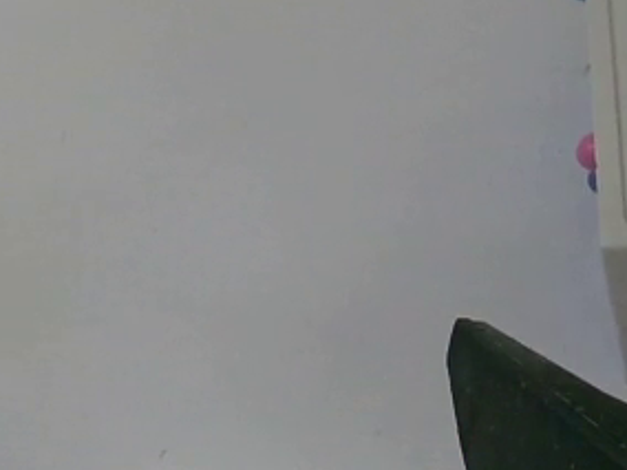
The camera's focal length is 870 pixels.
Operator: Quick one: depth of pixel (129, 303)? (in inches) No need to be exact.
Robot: 25
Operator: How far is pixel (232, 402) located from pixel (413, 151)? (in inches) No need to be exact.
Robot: 8
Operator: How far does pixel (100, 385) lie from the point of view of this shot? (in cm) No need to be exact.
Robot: 61
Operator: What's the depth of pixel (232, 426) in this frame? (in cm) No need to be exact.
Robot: 56
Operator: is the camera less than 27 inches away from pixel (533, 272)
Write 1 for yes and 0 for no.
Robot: 1
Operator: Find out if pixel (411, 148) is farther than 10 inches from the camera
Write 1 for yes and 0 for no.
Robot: 1
